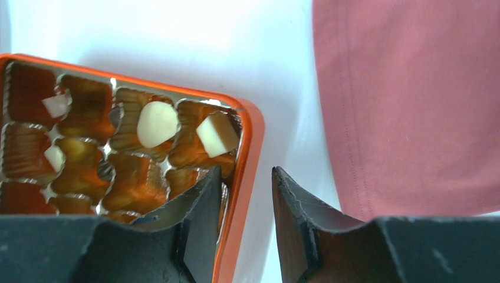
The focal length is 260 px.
Does the hand's line of travel pass the orange box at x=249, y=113 at a distance of 50 mm or less?
Yep
How far is the orange box beyond where the jaws currently end, along the gripper axis, in millimeters?
18 mm
